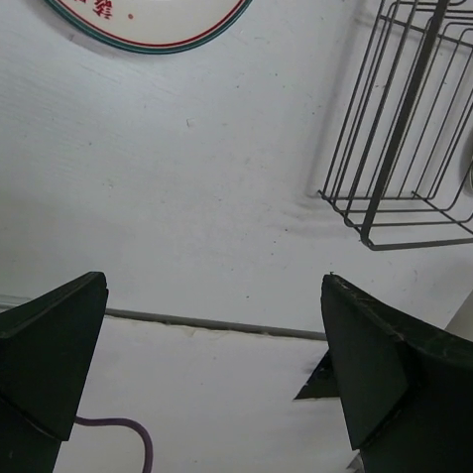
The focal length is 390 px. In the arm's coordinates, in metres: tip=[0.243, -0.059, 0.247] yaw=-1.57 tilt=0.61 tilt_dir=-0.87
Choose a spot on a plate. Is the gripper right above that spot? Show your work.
Plate: pixel (135, 24)
Spot straight below the gripper: (90, 139)
Offset right in the picture ≈ 0.045 m
Offset up in the picture ≈ 0.087 m
Picture right, in the arm's axes = (cos(yaw), sin(yaw)) = (cos(-1.57), sin(-1.57)) = (0.001, -1.000)
Picture up, in the arm's axes = (-sin(yaw), cos(yaw)) = (1.000, 0.001)
Move = offset right · picture right + offset up · picture up = 0.045 · (0.001, -1.000) + 0.087 · (1.000, 0.001) = (0.087, -0.045) m
Target = tip + move = (0.243, -0.059) + (0.087, -0.045) = (0.330, -0.104) m
Distance to move = √(0.087² + (-0.045)²) = 0.098 m
Lined up (within 0.02 m)? 0.098 ≥ 0.02, so no
